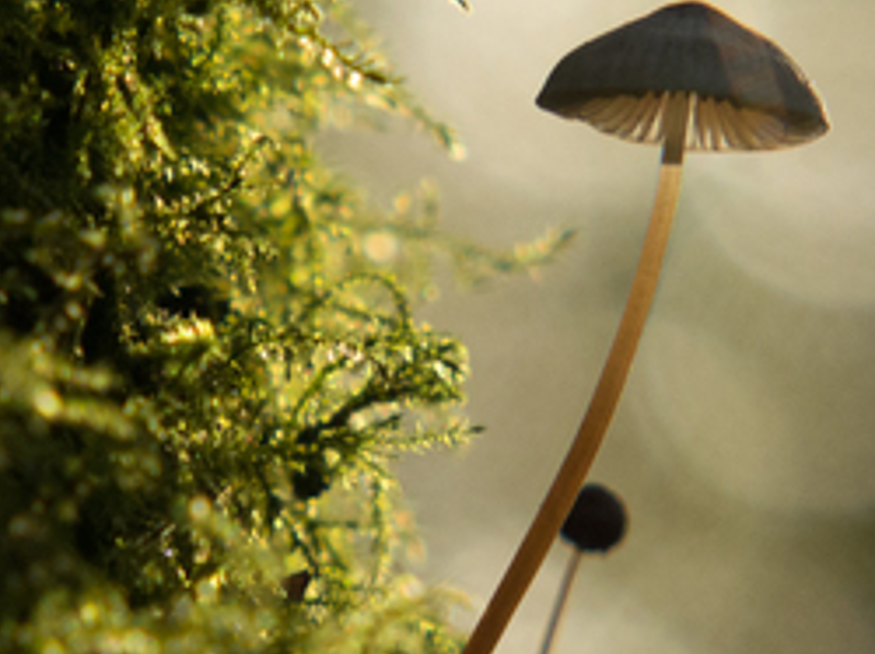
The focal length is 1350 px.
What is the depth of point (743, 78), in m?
0.059
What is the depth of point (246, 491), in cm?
5.1
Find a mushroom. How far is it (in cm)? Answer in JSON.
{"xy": [673, 113], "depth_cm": 6.4}
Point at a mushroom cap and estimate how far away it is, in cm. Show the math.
Location: (687, 82)
Edge pixels: (551, 71), (820, 103)
Apparent span = sqrt((820 - 551)^2 + (103 - 71)^2) = 271 px
Actual span ≈ 1.2 cm
Distance = focal length * actual span / apparent span = 1350 * 1.2 / 271 = 6.0 cm
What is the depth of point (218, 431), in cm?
5.1
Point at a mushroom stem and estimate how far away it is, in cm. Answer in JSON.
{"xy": [540, 526], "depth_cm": 5.3}
